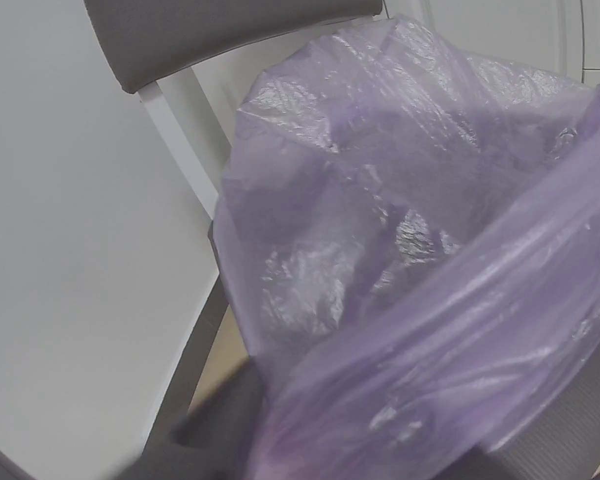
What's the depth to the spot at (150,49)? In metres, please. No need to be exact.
0.20 m

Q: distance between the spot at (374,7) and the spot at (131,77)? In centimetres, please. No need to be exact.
35 cm

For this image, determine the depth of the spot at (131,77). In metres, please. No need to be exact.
0.21 m

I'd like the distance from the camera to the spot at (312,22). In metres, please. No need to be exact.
0.27 m

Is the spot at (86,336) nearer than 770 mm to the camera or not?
yes

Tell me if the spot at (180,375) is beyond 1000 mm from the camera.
no

